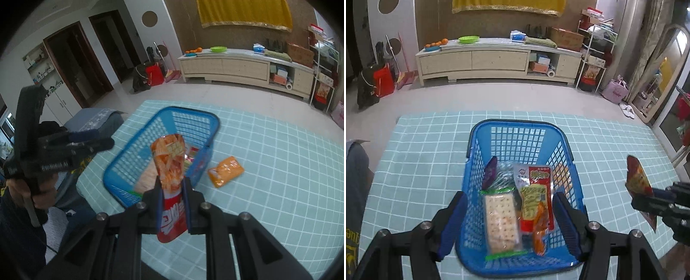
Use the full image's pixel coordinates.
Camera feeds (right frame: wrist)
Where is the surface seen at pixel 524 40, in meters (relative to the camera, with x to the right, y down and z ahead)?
(0.078, -0.940, 1.296)

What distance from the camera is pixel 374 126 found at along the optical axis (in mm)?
972

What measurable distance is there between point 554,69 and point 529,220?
1.59 meters

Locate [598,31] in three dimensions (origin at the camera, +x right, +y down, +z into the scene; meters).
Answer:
(0.805, -1.080, 1.163)

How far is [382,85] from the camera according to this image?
116.5 centimetres

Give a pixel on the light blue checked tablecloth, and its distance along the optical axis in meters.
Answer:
(423,164), 0.364 meters

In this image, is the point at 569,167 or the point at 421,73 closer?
the point at 569,167

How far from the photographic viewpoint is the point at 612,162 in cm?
44.6

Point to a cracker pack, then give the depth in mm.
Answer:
(502, 224), 239 mm

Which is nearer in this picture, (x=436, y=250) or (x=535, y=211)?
(x=436, y=250)

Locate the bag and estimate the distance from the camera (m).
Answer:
[638,180], 0.119 m

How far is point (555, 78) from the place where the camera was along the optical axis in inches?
63.19

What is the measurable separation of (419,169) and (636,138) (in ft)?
2.63

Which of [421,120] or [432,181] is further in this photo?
[421,120]

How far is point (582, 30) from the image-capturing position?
1.36 m

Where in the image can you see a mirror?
(662, 73)

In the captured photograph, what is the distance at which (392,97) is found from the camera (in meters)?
1.24

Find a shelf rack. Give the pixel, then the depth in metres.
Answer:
(595, 63), 1.405 metres

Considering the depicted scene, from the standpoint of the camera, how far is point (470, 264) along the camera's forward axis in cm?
13.9

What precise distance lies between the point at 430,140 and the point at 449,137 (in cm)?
6.1

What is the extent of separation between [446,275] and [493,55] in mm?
1537

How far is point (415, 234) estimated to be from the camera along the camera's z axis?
60 millimetres

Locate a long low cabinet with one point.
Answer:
(496,60)
